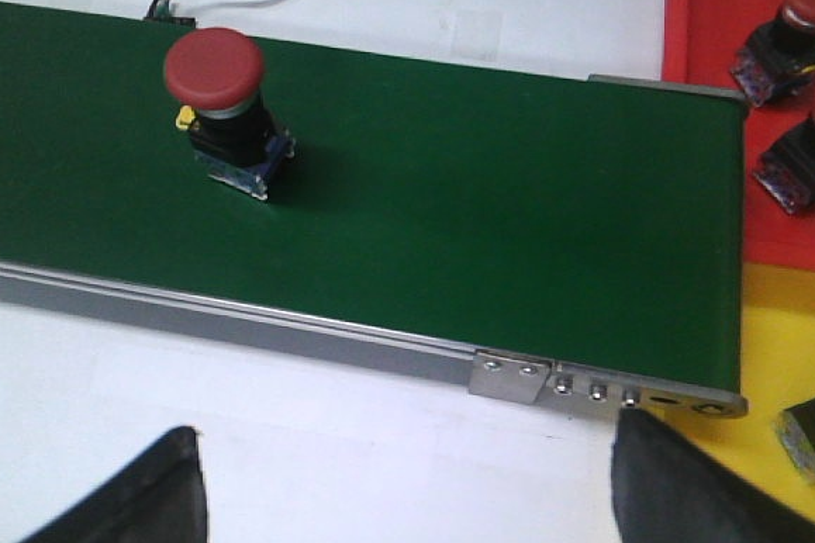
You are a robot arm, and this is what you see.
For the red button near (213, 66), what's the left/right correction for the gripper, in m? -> Left by 0.075 m.
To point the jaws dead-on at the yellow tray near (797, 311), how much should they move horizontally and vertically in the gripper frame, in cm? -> Right by 20.5 cm, down by 7.0 cm.
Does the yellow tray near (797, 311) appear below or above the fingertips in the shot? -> Above.
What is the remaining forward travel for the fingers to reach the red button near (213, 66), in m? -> 0.188 m.
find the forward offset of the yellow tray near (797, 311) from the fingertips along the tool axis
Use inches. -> 9.2 in.
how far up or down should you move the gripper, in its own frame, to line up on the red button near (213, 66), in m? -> Up by 0.055 m.
